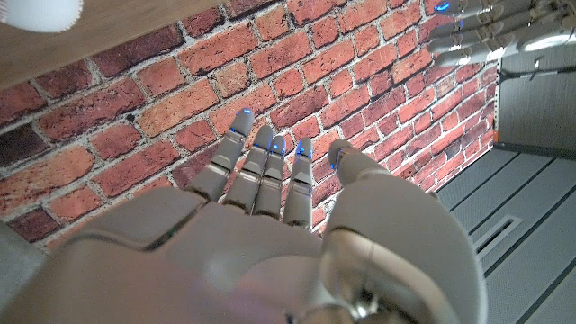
| which nearer the surface at 58,192 or the surface at 361,47 | The surface at 58,192 |
| nearest to cam (the surface at 287,109|the surface at 418,139) | The surface at 287,109 |
| distance from camera to the surface at 94,169 | 0.462 metres |
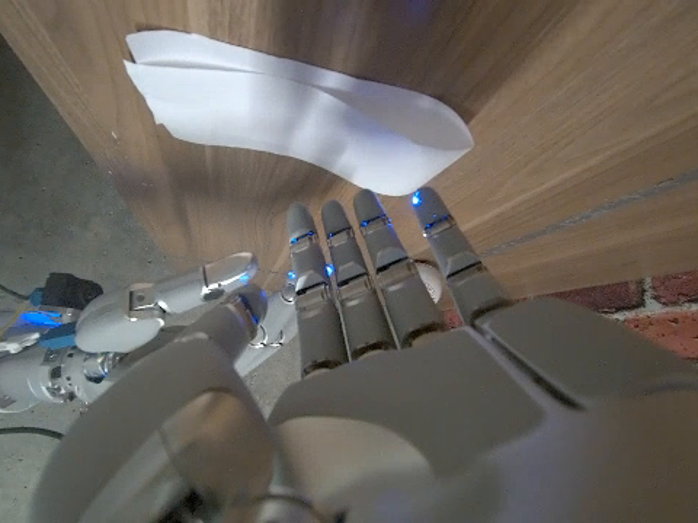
| which nearer the surface at 594,266 or the surface at 461,95 | The surface at 461,95 |
| nearest to cam (the surface at 189,195|the surface at 215,224) | The surface at 189,195 |
| distance from camera to the surface at 588,135 | 0.238 metres |
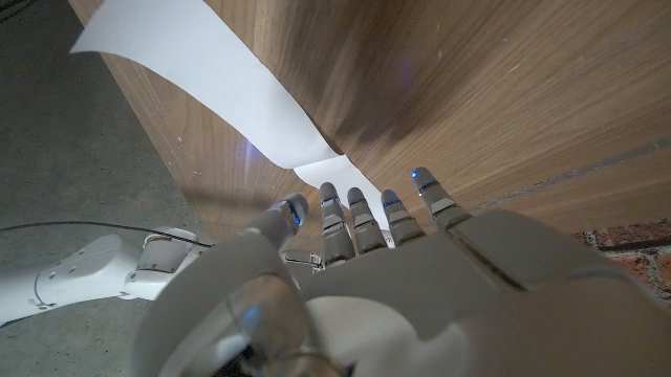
| which nearer the surface at 483,134 or the surface at 524,72 | The surface at 524,72 |
| nearest to cam (the surface at 276,96|the surface at 406,37) | The surface at 406,37 |
| distance from camera to the surface at 171,69 | 0.186 metres |
